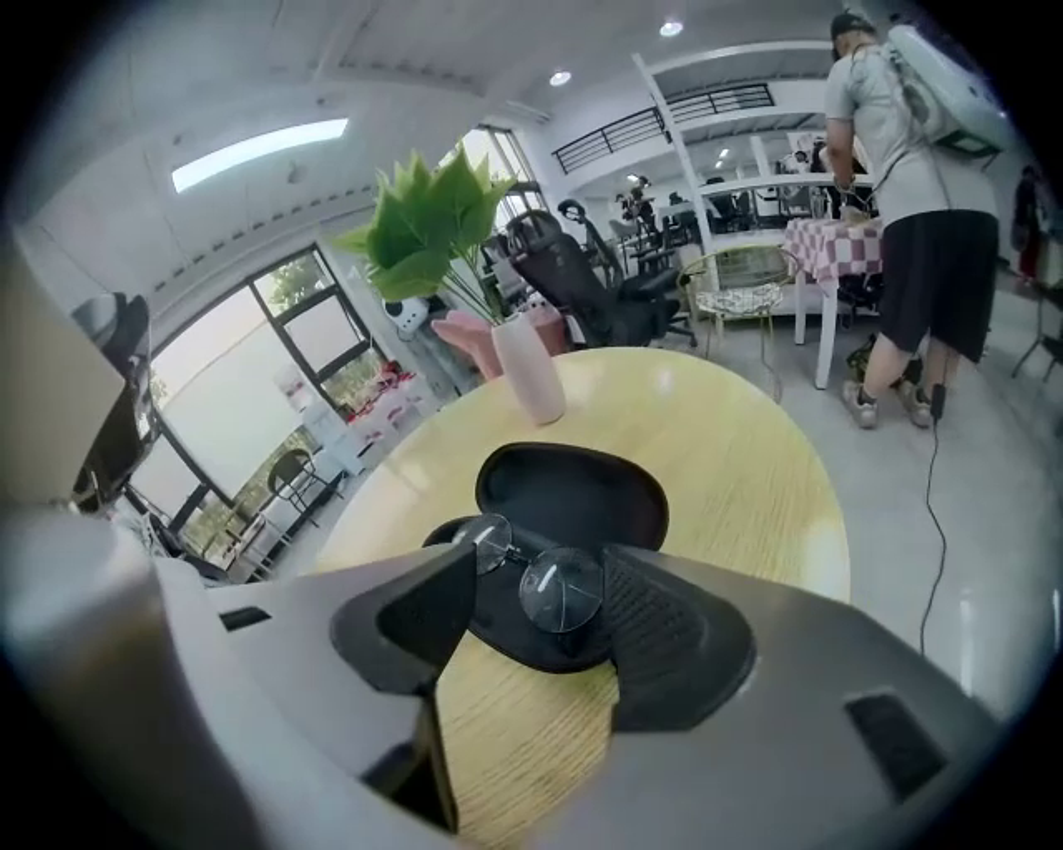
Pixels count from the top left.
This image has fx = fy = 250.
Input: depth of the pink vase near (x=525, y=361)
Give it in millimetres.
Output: Roughly 259 millimetres.
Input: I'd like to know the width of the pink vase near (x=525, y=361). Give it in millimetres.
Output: The pink vase near (x=525, y=361): about 51 millimetres.
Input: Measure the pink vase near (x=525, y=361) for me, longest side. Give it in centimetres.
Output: Roughly 11.9 centimetres.
